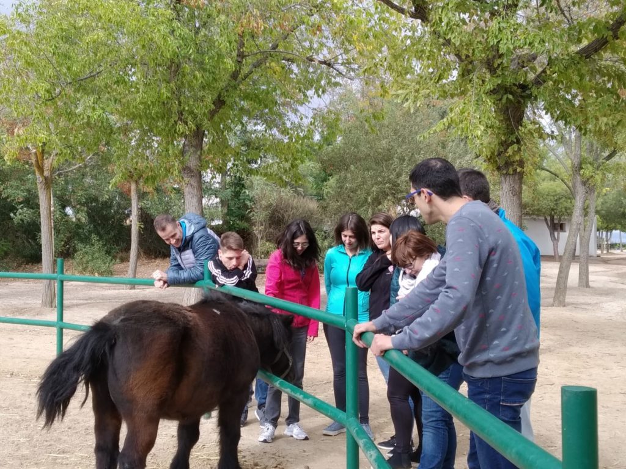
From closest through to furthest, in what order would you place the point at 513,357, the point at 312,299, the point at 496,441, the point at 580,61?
the point at 496,441 < the point at 513,357 < the point at 312,299 < the point at 580,61

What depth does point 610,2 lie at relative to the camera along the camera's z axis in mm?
7031

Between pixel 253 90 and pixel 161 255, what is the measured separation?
15.6 m

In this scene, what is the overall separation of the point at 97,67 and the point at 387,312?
8178mm

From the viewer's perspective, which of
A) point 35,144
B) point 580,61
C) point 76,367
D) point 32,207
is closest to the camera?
point 76,367

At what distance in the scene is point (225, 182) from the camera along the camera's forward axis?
79.2 feet

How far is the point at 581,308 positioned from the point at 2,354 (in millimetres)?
11321

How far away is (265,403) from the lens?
455 cm

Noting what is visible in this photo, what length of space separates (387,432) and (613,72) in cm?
551

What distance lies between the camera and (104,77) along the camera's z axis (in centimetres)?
874

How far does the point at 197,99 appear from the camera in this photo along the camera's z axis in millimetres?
9180

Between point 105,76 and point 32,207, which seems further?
point 32,207

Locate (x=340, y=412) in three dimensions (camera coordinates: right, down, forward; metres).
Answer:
(0.13, 0.81, 2.68)

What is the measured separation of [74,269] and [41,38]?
47.9 feet

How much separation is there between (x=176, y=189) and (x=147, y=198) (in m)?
2.66

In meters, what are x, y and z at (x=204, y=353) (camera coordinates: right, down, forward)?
(-0.55, 0.61, 2.99)

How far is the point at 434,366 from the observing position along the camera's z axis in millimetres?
2912

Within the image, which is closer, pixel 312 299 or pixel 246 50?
pixel 312 299

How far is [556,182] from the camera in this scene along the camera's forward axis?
36.9 meters

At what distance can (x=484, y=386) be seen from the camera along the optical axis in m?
2.11

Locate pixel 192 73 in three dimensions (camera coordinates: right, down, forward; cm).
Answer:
(-181, -242, 880)

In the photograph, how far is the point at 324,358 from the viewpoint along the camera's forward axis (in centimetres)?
791

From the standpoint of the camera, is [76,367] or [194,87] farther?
[194,87]
